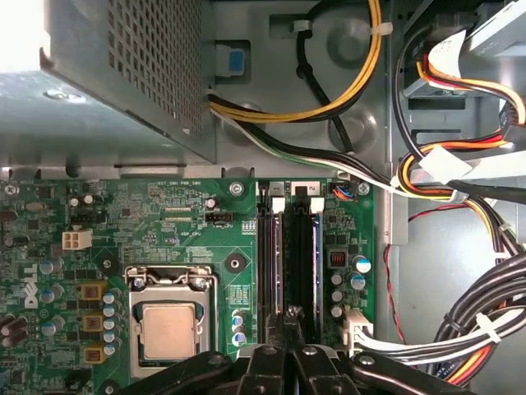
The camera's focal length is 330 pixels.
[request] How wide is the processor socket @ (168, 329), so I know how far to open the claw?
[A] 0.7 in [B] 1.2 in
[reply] [B] 1.2 in
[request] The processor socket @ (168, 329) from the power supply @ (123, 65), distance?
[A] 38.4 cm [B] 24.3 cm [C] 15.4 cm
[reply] [C] 15.4 cm
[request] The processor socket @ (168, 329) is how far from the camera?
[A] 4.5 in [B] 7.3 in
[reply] [B] 7.3 in
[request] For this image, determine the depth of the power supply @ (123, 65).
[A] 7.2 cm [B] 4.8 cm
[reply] [A] 7.2 cm
